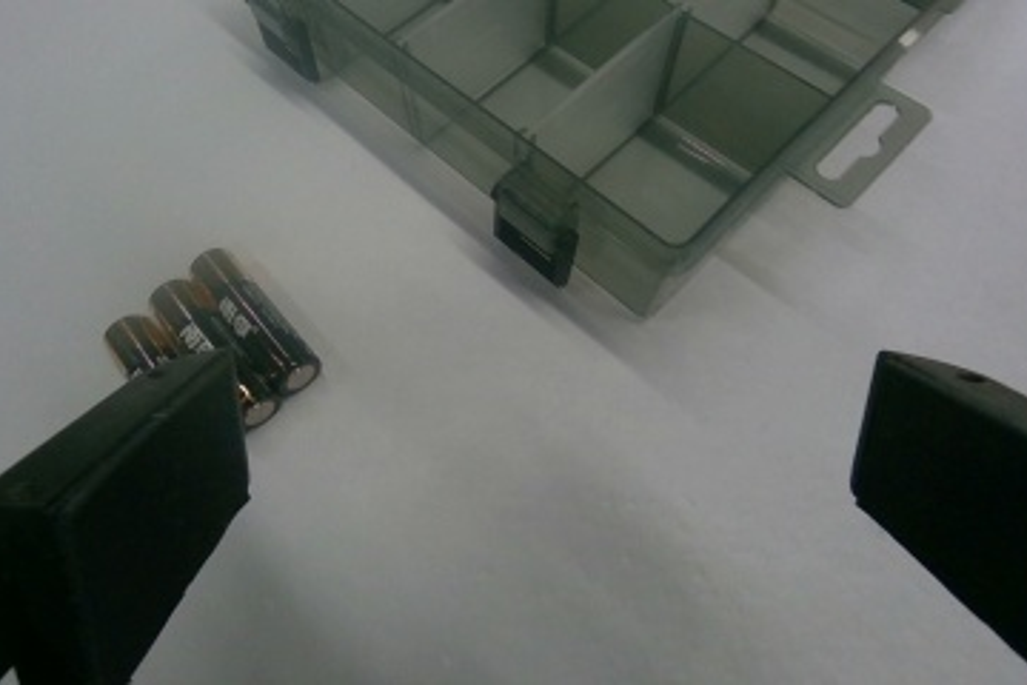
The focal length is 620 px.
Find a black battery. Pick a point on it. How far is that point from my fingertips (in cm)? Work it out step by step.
Where the fingertips would meet: at (535, 378), depth ≈ 11.2 cm
Black battery: at (283, 361), depth ≈ 16.9 cm
Ahead = object depth − fingertip depth = 16.9 − 11.2 = 5.7 cm
Right of the fingertips ≈ -6.4 cm
Down from the fingertips ≈ -0.1 cm
Straight-line distance = √(ahead² + right² + down²) = √(5.7² + (-6.4)² + (-0.1)²) = 8.6 cm
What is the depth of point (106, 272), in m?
0.196
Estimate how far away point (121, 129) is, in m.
0.219
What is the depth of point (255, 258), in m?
0.195
